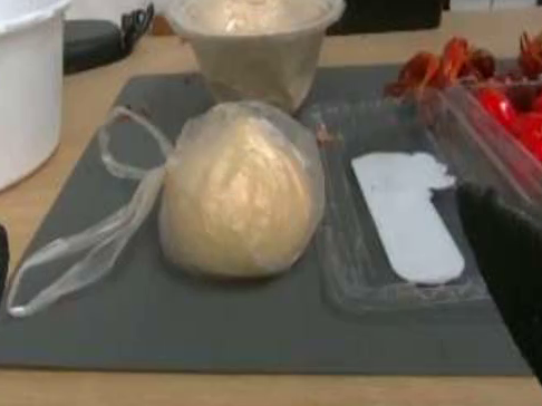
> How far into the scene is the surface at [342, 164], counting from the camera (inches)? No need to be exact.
15 in
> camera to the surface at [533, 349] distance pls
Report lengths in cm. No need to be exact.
10 cm
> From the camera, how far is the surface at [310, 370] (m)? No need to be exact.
0.23 m
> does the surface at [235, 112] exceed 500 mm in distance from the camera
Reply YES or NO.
NO
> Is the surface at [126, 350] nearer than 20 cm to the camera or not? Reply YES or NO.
NO
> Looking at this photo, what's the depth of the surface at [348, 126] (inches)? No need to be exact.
17 in
